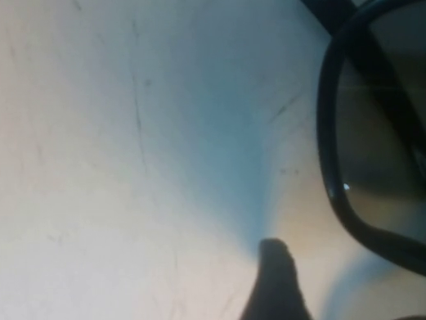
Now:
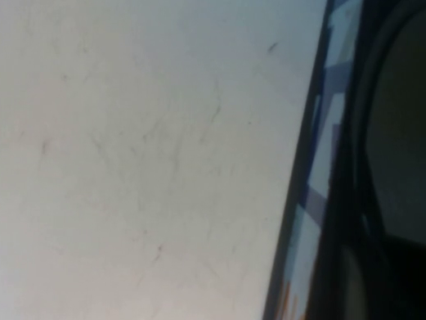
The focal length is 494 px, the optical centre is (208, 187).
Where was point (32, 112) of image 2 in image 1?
out of view
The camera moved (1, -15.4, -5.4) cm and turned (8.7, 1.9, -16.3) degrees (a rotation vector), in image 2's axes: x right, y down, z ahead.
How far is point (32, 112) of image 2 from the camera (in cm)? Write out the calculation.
Same point in image 1: out of view, so can't triangulate
Depth ≈ 15.9 cm
